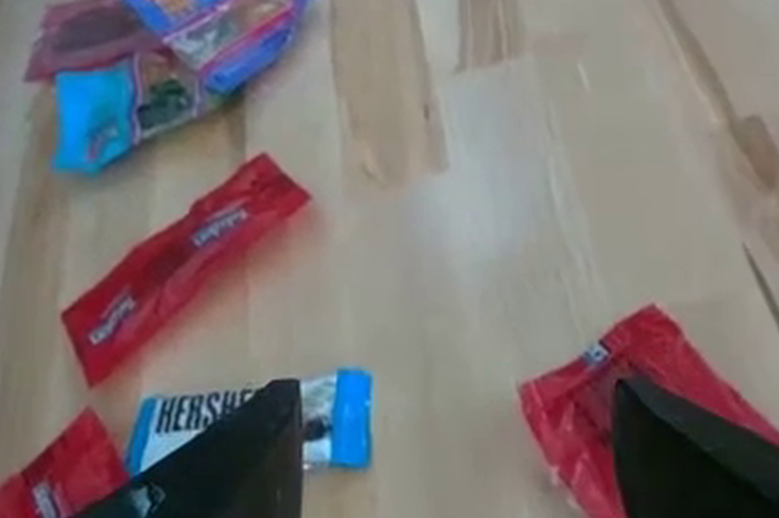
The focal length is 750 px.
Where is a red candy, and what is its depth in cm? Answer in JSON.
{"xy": [171, 263], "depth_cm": 30.0}
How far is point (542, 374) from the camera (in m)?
0.24
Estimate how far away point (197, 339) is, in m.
0.29
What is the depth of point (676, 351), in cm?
22.7
